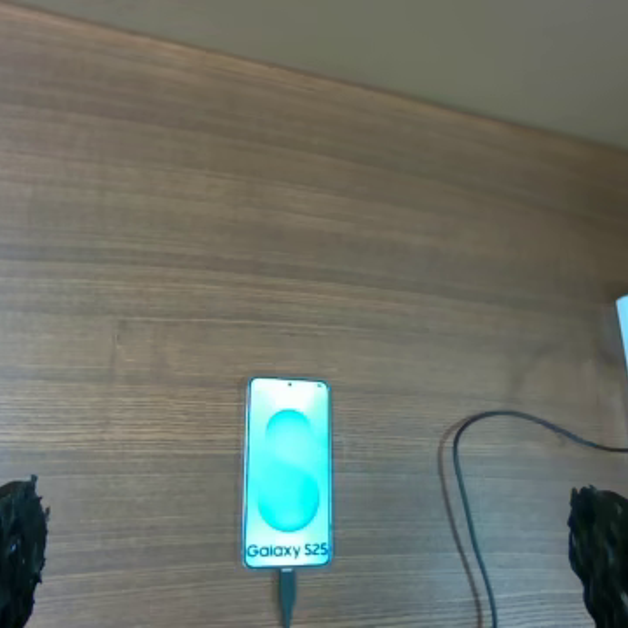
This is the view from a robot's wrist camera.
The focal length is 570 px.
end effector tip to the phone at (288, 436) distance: 14.6 in
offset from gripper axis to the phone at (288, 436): 1.0 in to the left, then 8.6 in down
